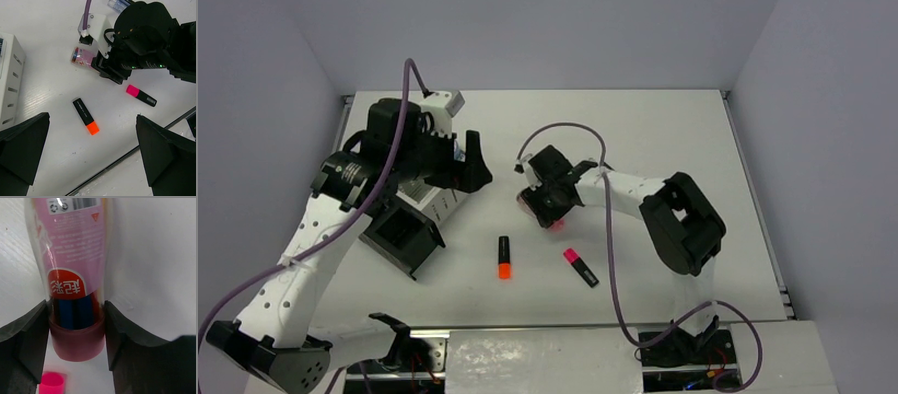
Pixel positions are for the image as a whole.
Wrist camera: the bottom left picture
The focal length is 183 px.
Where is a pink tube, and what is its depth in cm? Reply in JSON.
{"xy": [71, 241], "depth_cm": 9.3}
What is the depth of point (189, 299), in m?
0.149
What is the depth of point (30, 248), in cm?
13.8
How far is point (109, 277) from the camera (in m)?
0.145
